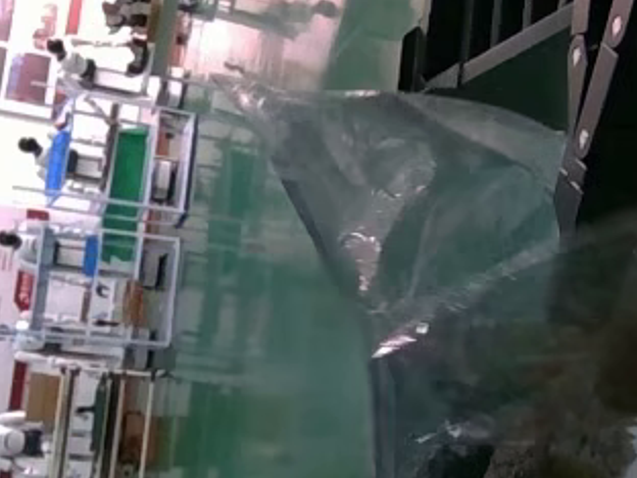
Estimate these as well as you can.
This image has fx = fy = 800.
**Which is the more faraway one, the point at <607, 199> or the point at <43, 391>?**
The point at <43, 391>.

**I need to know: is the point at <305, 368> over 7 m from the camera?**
Nope.

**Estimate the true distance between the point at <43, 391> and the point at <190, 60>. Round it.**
About 2.8 m.

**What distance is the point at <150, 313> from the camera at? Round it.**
About 6.1 m.

